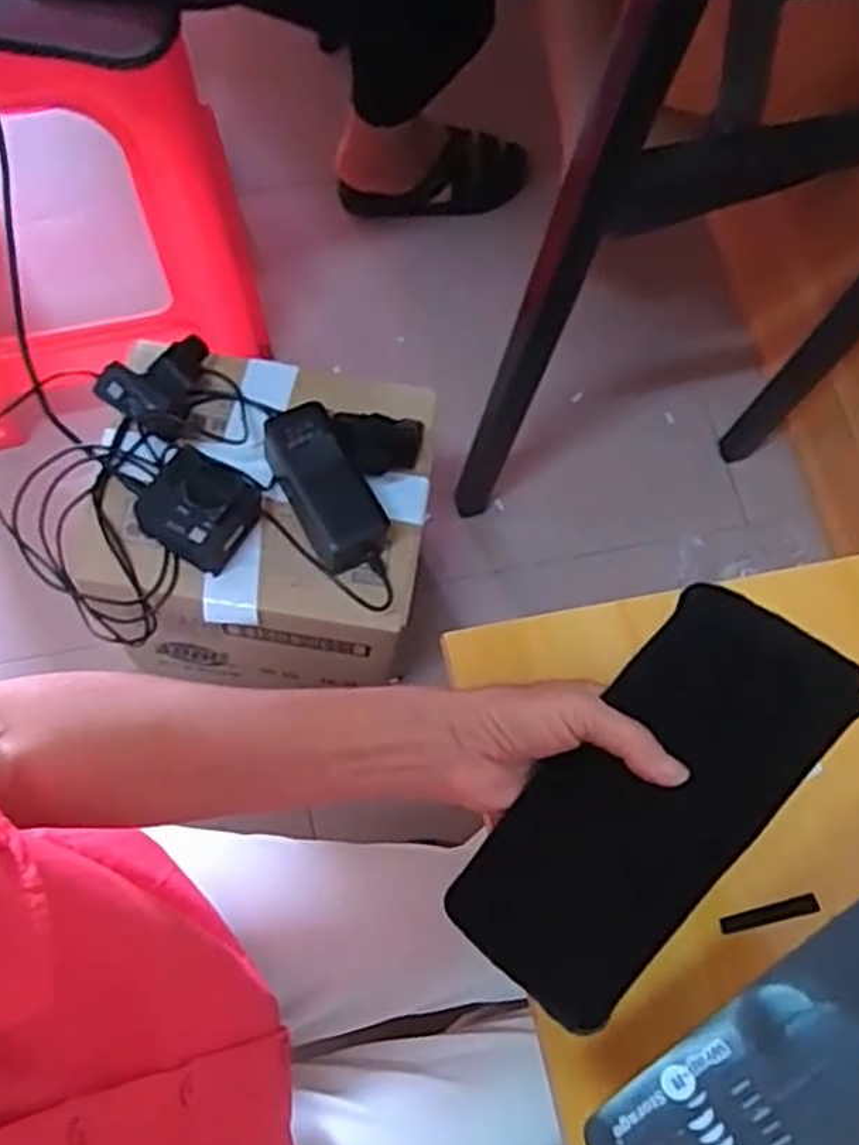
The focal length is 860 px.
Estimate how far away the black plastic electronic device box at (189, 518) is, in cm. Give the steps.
Endpoints: (140, 486), (243, 545)
True size ≈ 9.6 cm
Size in pixels = √((243 - 140)² + (545 - 486)²) = 119 px
Distance from the camera = focal length · true size / size in pixels = 860 · 9.6 / 119 = 69.4 cm
